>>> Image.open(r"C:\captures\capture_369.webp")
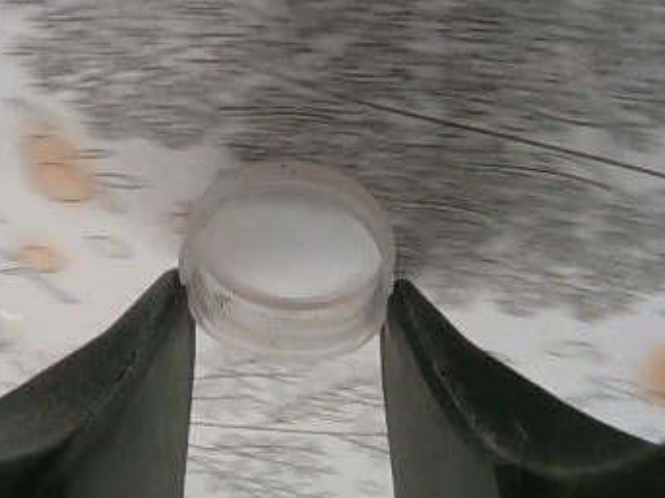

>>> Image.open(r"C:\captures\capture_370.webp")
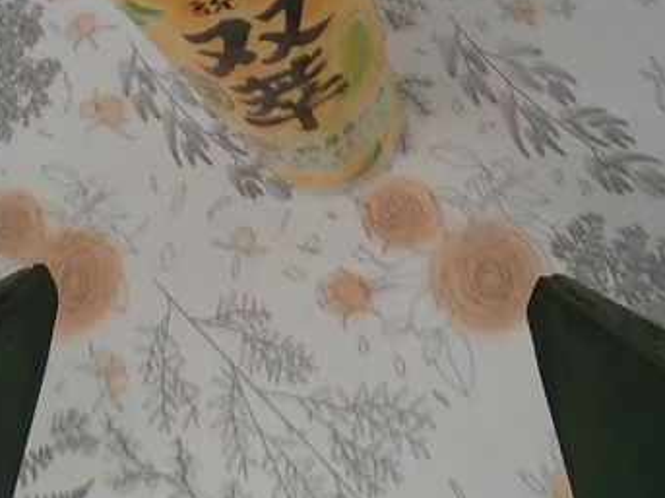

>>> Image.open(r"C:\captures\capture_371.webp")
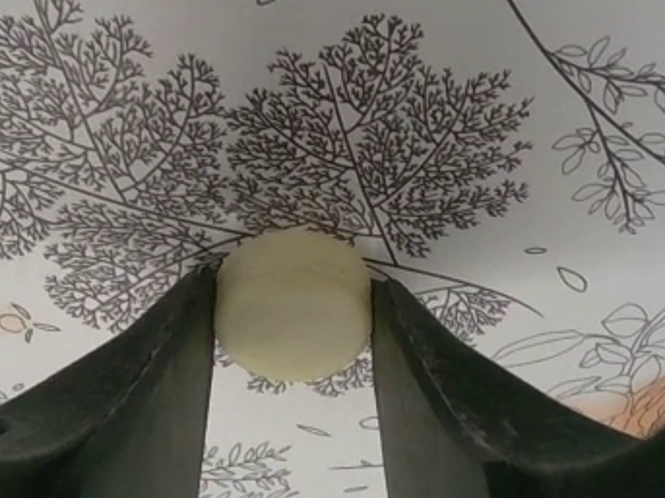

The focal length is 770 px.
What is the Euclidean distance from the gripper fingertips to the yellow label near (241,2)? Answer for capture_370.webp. Distance is 2.4 inches.
